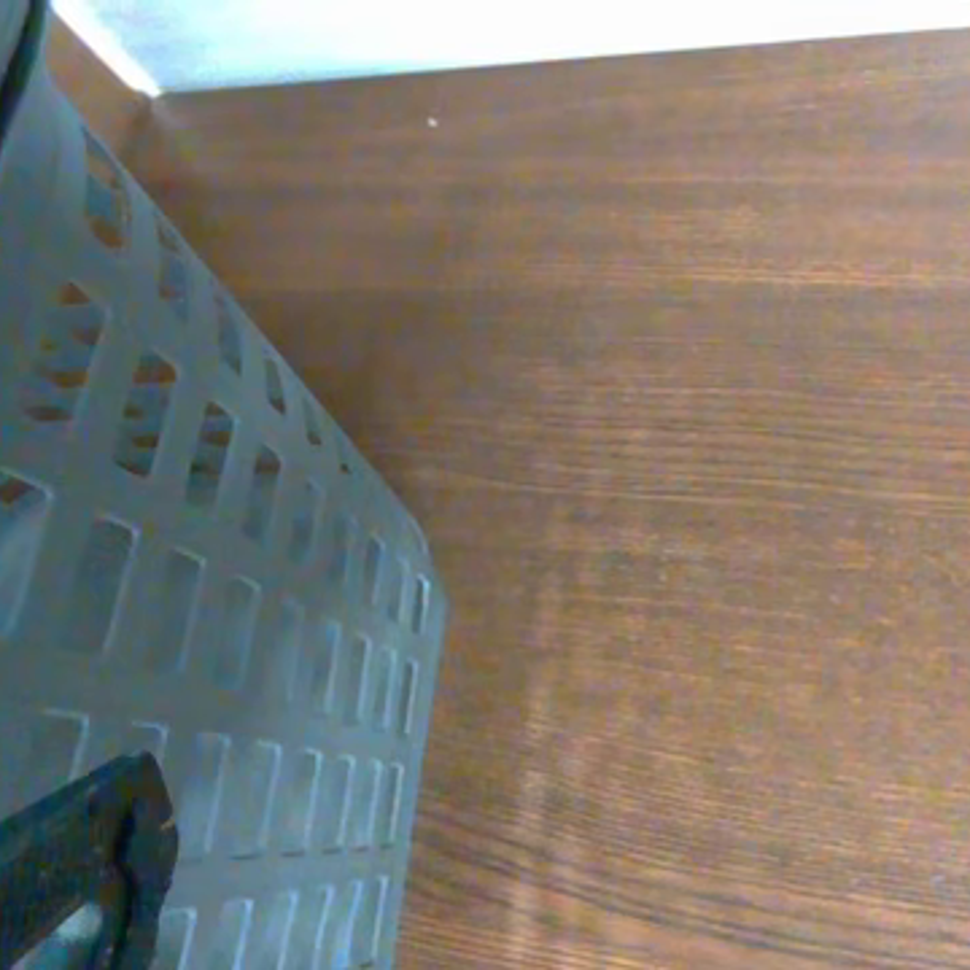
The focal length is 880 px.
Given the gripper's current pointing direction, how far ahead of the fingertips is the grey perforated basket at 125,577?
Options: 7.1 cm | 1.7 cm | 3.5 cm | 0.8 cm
7.1 cm
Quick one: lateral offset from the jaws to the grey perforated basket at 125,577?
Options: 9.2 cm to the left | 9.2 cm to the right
9.2 cm to the left
